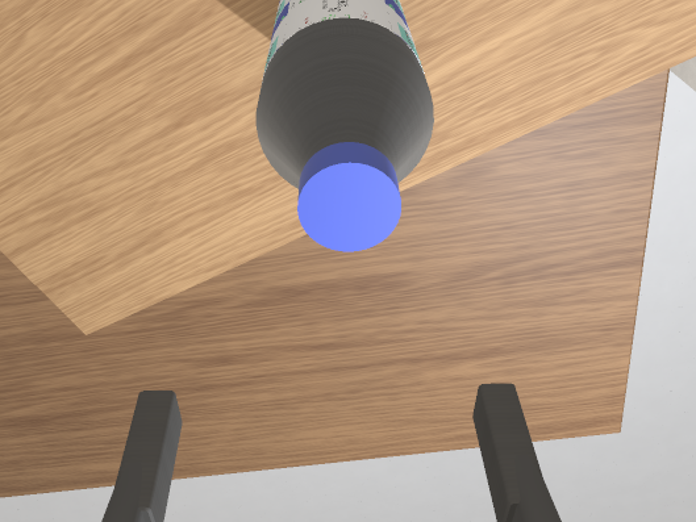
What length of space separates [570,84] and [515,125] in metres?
0.04

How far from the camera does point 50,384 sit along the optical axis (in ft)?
1.65

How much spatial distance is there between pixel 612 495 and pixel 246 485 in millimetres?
1015

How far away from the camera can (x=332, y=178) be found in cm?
18.5

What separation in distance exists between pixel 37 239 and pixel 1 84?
10.5cm

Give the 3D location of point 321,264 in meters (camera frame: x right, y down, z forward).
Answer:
(-0.018, 0.003, 0.443)

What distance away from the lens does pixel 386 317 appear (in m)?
0.47

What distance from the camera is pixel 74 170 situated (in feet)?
1.30

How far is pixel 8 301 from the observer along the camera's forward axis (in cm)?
45.5

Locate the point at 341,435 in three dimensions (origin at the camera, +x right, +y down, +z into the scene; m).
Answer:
(-0.006, 0.144, 0.546)

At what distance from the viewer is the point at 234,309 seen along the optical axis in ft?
1.52

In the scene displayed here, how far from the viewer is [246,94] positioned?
0.37 m

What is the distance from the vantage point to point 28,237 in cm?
42.4
